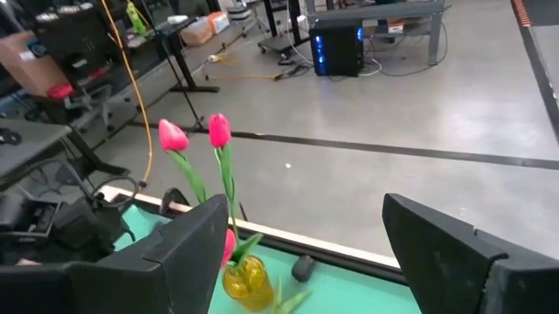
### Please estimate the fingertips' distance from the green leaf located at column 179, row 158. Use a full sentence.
The gap from the gripper tips to the green leaf located at column 179, row 158 is around 30.9 centimeters.

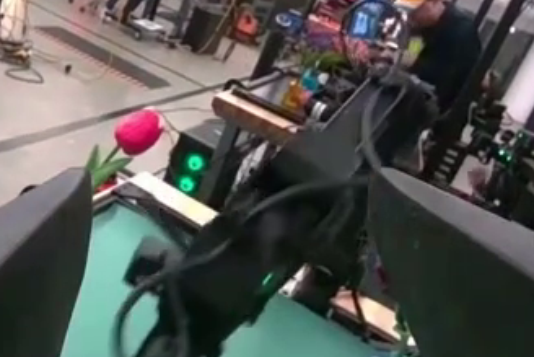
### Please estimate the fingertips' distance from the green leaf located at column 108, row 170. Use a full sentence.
The gap from the gripper tips to the green leaf located at column 108, row 170 is around 39.1 centimeters.

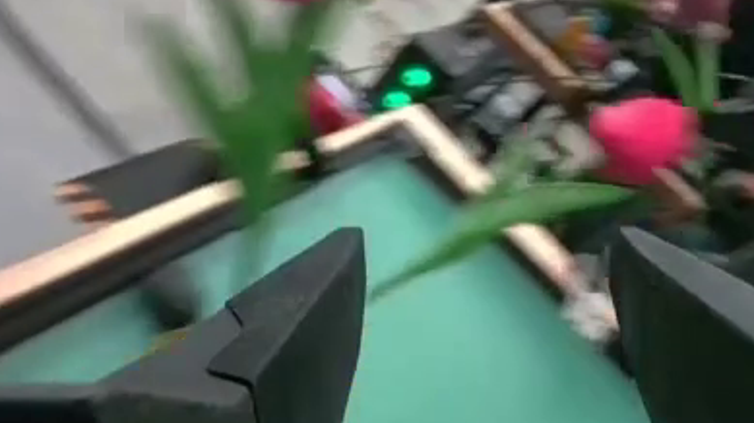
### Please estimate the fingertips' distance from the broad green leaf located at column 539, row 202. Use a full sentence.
The gap from the gripper tips to the broad green leaf located at column 539, row 202 is around 18.6 centimeters.

